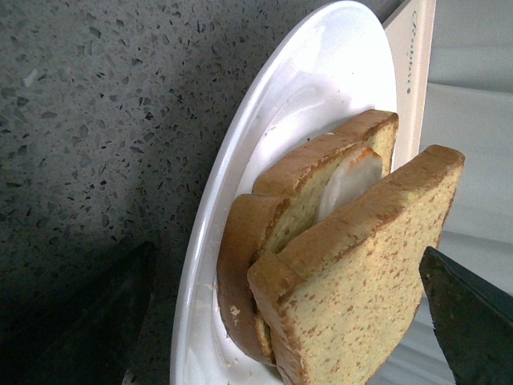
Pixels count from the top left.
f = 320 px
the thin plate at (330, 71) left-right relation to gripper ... Right
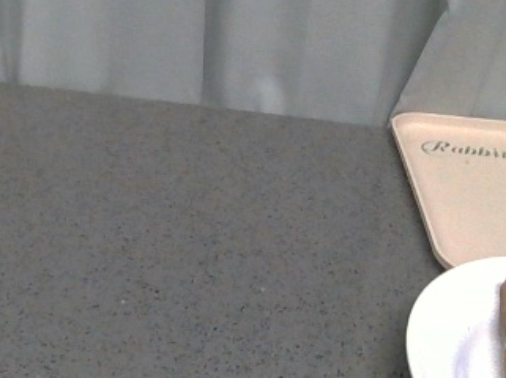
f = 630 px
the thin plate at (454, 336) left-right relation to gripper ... Right
